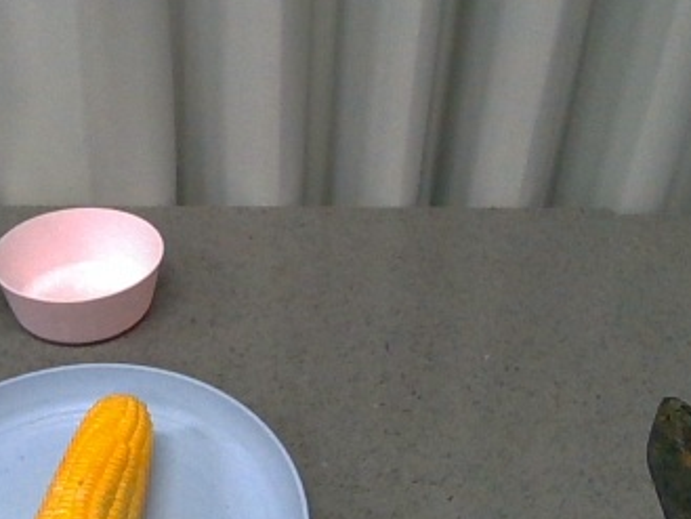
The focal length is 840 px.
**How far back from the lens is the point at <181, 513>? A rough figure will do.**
Its depth is about 0.43 metres.

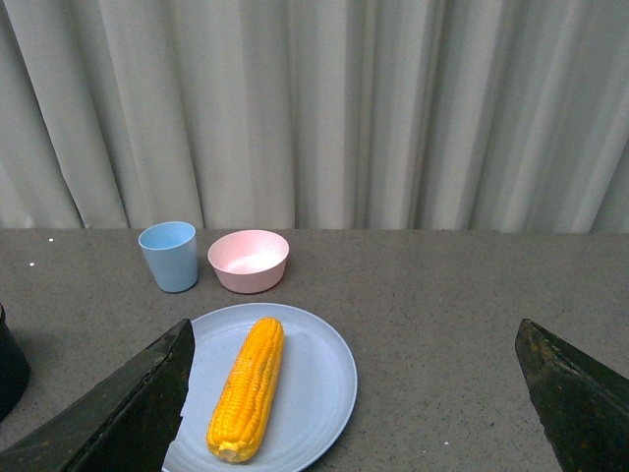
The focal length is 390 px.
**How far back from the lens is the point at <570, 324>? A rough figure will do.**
Its depth is about 0.50 metres.

